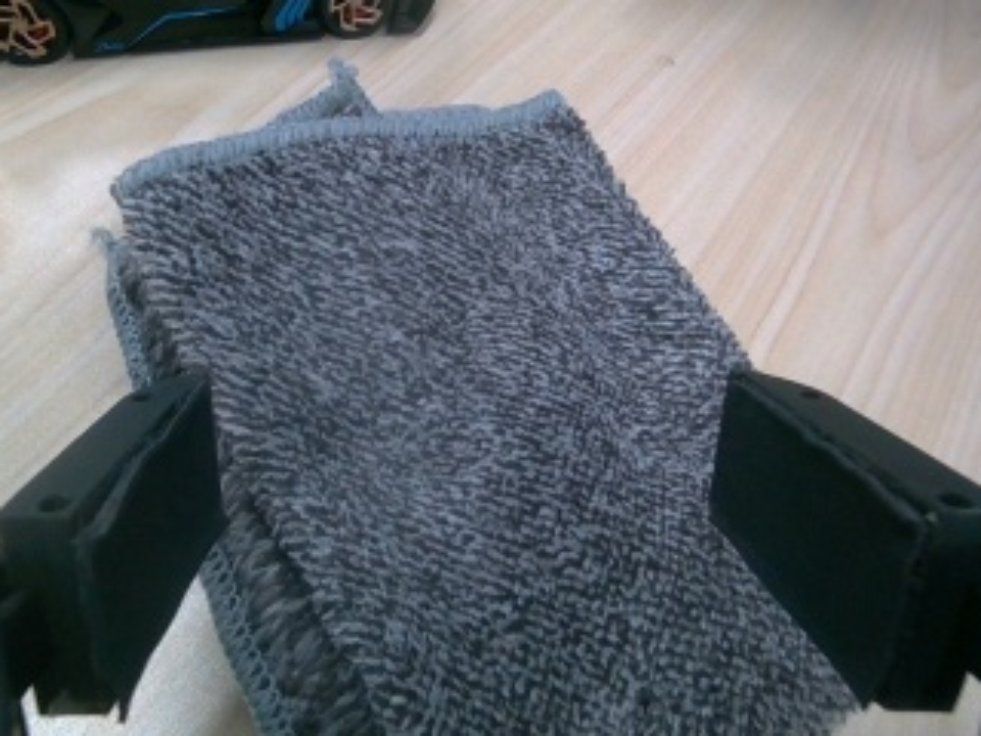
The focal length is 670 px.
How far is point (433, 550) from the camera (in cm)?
11.2
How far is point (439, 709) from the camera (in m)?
0.100
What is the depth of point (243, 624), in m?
0.106
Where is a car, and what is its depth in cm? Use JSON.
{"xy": [26, 32], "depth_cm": 17.4}
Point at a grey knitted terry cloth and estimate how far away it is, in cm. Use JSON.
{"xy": [476, 578], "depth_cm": 11.0}
